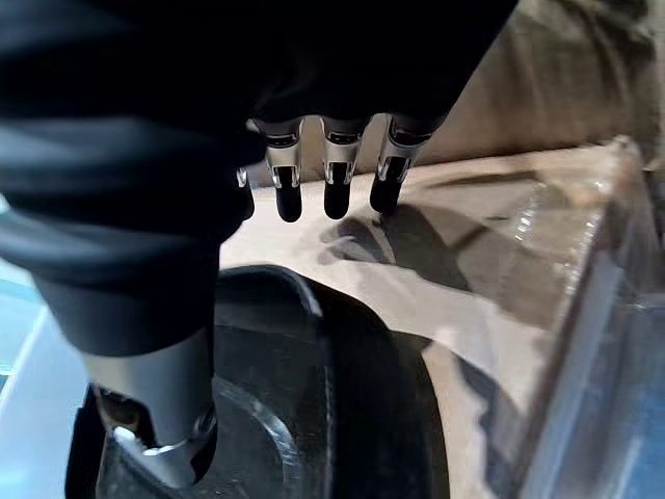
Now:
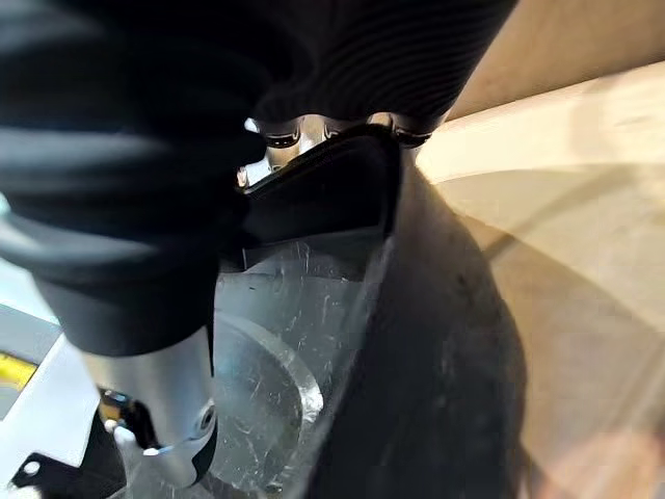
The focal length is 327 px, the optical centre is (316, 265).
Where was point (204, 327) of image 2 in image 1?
on the gripper
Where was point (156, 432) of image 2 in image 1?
on the gripper
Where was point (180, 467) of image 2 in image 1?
on the gripper
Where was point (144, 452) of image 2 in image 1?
on the gripper
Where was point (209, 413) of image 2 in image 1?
on the gripper
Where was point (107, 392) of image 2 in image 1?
on the gripper
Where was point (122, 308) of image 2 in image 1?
on the gripper
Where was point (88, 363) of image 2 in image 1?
on the gripper
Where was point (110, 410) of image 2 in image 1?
on the gripper
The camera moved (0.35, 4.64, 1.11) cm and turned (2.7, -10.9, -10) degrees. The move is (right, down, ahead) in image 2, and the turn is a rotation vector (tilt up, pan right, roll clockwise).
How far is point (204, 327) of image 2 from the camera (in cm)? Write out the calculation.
In image 1: it moves with the camera, so can't triangulate
Estimated depth ≈ 7.8 cm
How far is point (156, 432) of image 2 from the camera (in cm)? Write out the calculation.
In image 1: it moves with the camera, so can't triangulate
Estimated depth ≈ 8.3 cm
